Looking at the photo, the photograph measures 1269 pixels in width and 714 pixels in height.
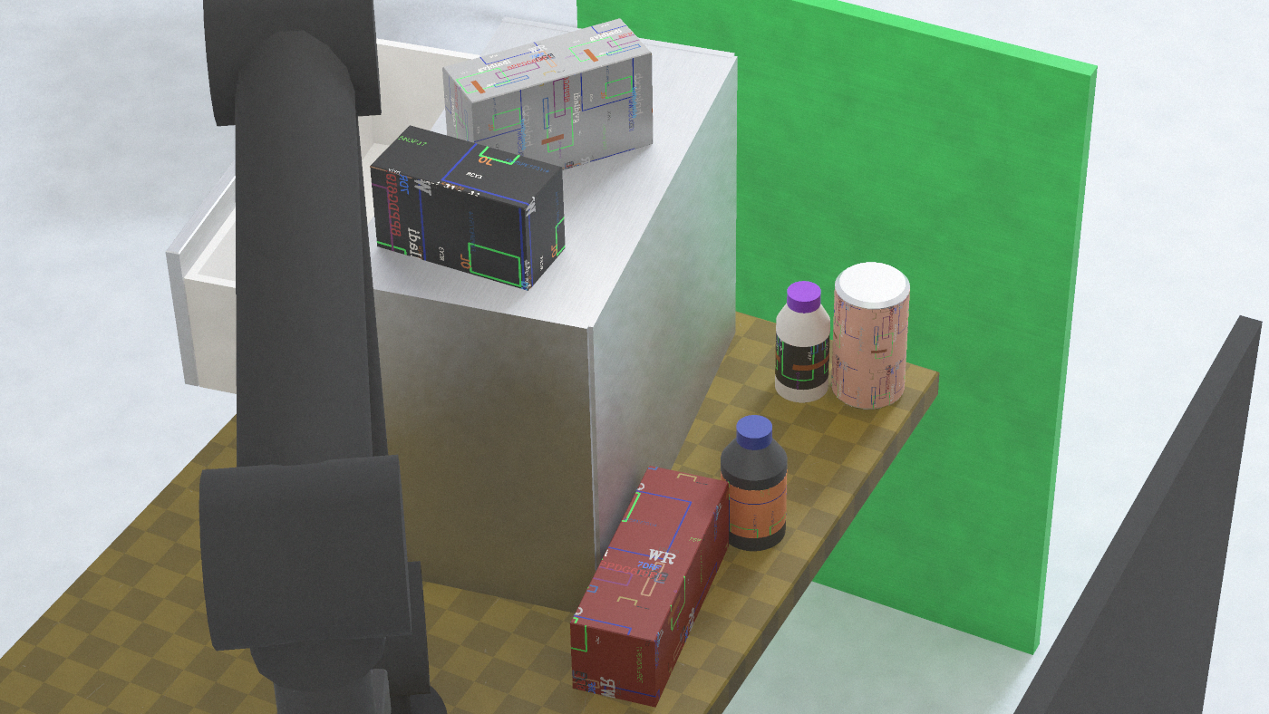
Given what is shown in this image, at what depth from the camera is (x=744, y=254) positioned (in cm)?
310.2

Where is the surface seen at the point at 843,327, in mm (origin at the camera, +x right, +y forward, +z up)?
(184, 2517, 26)

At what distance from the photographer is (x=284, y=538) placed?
1.541 metres

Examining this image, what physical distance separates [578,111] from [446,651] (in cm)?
45.3

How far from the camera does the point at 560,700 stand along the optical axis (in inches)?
90.12

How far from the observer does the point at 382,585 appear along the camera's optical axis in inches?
60.96

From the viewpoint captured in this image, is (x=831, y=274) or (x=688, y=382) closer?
(x=688, y=382)

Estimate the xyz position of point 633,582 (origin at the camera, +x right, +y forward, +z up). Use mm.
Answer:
(-1, 2287, -180)

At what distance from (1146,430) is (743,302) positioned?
2.213 ft

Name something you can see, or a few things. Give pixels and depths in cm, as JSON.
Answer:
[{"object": "bottle", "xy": [802, 344], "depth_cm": 253.3}]

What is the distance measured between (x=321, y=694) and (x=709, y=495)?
79.0 cm

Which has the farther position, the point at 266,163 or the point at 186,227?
the point at 186,227

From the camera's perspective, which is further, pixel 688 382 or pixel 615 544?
pixel 688 382

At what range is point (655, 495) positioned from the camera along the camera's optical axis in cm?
236.9

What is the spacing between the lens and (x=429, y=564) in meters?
2.386

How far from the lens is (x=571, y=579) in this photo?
2.344 meters

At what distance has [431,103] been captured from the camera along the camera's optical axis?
8.463 feet

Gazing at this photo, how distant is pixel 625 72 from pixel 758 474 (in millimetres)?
351
